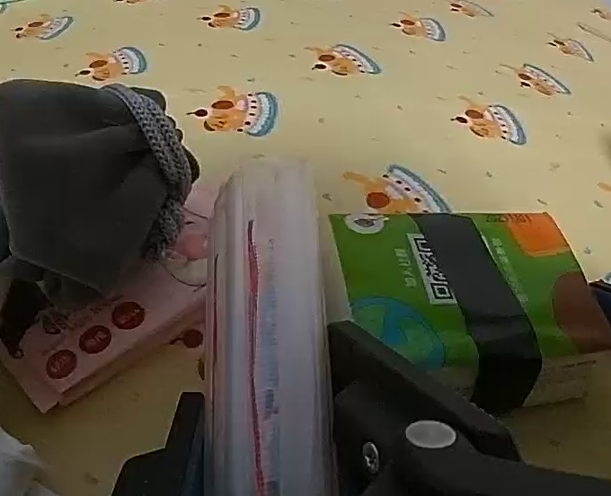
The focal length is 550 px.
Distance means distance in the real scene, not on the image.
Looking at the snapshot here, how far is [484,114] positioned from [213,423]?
0.209 m

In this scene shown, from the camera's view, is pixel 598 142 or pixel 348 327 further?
pixel 598 142

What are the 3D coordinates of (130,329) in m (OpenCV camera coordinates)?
(-0.043, 0.020, 0.132)

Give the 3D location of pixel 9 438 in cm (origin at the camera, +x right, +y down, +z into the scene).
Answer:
(-6.1, 4.0, 9.9)

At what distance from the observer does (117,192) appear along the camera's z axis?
4.90 inches

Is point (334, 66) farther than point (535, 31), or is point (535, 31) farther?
point (535, 31)

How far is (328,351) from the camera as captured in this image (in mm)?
99

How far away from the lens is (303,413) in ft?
0.288

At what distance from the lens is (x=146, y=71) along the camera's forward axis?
0.250 meters

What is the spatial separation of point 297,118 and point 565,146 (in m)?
0.126

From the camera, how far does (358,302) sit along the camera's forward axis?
0.123 metres

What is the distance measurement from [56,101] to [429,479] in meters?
0.111

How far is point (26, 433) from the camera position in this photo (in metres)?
0.115

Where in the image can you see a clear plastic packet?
[274,359]

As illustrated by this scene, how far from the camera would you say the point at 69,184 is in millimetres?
115

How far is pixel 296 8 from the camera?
32.5 centimetres

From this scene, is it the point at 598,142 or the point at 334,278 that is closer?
the point at 334,278

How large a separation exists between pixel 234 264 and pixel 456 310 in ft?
0.170

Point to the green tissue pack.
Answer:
[463, 305]
